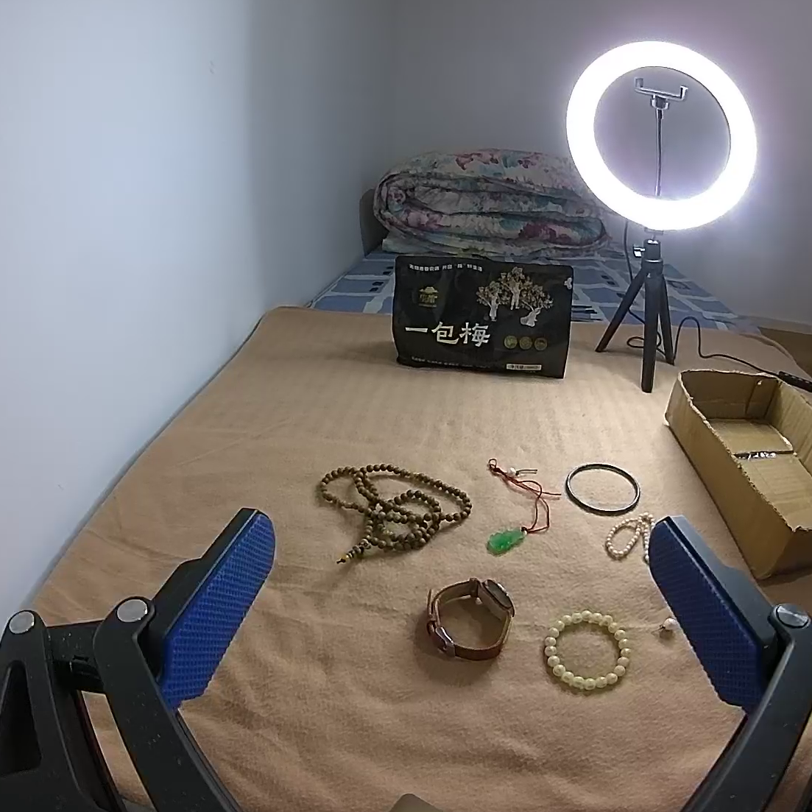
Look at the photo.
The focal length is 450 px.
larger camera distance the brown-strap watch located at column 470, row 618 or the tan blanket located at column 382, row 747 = The brown-strap watch
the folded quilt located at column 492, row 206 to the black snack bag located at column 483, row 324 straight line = 81 cm
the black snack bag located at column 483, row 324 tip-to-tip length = 24 cm
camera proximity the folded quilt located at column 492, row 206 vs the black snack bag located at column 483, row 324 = The black snack bag
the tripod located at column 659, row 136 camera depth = 48 cm
